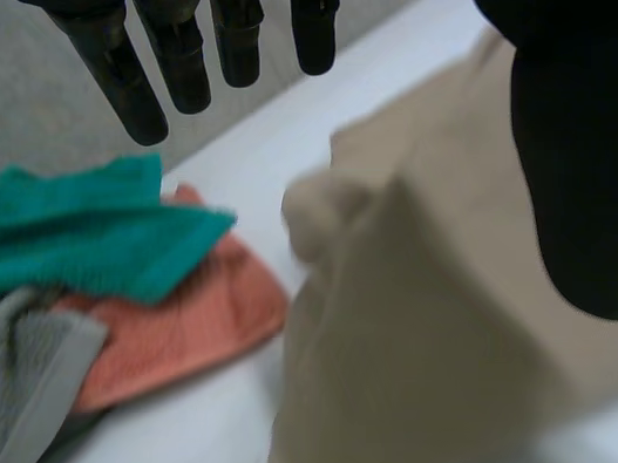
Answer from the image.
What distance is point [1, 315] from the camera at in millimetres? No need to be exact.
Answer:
About 264mm
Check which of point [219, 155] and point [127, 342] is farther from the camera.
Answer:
Point [219, 155]
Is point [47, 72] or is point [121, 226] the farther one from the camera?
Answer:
Point [47, 72]
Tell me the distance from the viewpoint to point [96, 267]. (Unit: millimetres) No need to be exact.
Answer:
About 281mm
